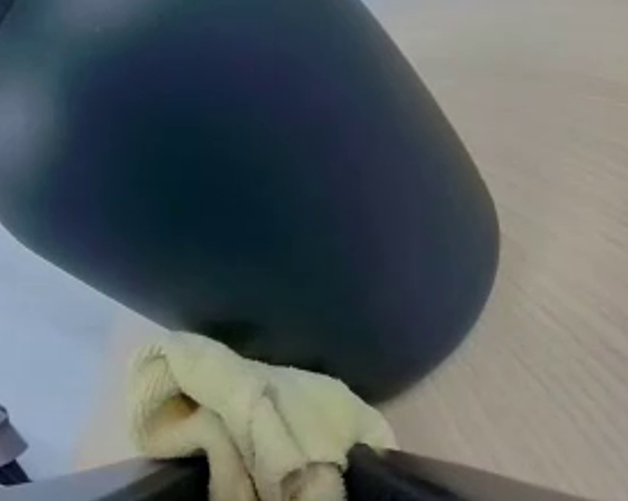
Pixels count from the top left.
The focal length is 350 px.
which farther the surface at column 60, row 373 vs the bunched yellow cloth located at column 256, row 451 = surface at column 60, row 373
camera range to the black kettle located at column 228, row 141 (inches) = 2.9
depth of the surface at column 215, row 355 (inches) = 3.8
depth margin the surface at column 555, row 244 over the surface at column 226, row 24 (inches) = 2.6
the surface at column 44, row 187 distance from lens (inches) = 2.6
